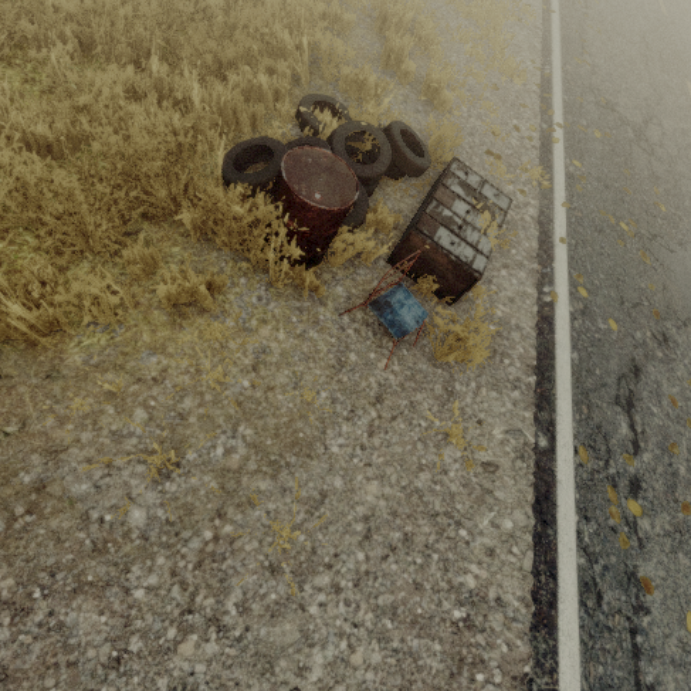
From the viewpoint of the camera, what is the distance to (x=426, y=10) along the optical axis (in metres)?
6.63

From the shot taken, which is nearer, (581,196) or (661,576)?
(661,576)

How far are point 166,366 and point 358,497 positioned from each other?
1606 millimetres

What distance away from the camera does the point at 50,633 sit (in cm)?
242

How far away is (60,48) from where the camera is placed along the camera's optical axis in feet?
12.3

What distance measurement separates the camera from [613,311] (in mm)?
4967

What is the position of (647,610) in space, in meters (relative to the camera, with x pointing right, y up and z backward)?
(2.36, -2.07, -3.47)

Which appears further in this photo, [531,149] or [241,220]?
[531,149]

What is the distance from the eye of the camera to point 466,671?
9.85 feet

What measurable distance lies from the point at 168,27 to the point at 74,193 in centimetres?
274

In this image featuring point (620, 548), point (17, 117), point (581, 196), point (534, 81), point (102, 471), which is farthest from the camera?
point (534, 81)

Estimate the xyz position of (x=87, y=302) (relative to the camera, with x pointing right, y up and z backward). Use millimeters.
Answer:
(-1618, 274, -2965)

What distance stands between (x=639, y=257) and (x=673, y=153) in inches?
134

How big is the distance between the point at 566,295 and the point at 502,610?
320 centimetres

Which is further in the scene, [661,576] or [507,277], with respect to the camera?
[507,277]

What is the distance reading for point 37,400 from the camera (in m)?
2.92

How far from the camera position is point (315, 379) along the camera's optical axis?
345 cm

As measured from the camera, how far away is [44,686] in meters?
2.33

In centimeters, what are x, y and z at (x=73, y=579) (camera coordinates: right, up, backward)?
(-143, -123, -254)

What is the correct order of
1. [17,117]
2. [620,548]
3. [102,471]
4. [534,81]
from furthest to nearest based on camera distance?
[534,81] > [620,548] > [17,117] > [102,471]

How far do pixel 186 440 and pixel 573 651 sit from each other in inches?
120

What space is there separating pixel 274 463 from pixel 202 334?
106cm

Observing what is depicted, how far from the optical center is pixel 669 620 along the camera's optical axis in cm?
349
